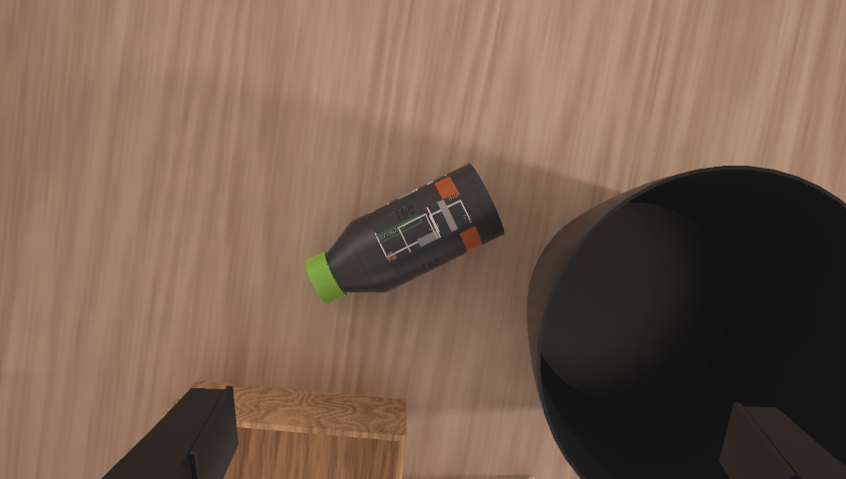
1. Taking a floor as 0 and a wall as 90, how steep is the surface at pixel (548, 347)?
~0°
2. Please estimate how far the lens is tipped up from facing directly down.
~6°
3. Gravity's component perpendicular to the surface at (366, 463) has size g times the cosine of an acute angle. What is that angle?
~0°
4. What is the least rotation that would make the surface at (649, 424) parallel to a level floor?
~79°
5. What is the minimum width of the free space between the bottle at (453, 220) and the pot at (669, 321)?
~27 millimetres
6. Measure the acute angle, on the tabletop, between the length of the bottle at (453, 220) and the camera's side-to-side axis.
~26°
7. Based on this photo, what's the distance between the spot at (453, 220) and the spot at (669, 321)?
~173 millimetres
